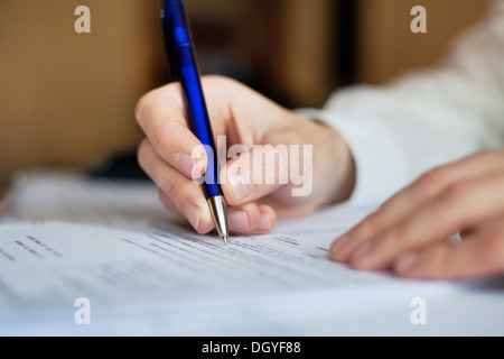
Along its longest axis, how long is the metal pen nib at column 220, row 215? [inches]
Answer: 0.9 in.
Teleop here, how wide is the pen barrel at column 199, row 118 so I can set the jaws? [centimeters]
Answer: 0.9 cm.
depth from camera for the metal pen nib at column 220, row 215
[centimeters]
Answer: 34.4 cm.
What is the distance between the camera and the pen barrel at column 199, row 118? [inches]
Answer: 14.4 in.
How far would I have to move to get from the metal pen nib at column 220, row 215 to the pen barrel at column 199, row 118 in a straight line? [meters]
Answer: 0.051 m.
